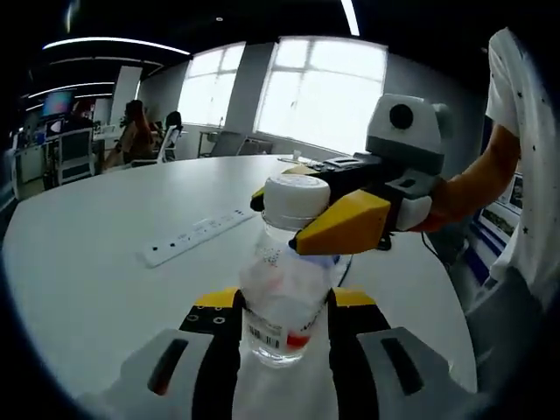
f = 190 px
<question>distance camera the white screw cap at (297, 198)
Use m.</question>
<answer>around 0.08m</answer>
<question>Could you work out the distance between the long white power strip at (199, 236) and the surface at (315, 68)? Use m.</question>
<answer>around 2.81m</answer>
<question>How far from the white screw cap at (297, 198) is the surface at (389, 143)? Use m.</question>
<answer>around 0.12m</answer>
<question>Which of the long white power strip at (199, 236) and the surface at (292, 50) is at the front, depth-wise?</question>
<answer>the long white power strip at (199, 236)</answer>
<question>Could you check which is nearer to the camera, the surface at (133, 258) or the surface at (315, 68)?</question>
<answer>the surface at (133, 258)</answer>
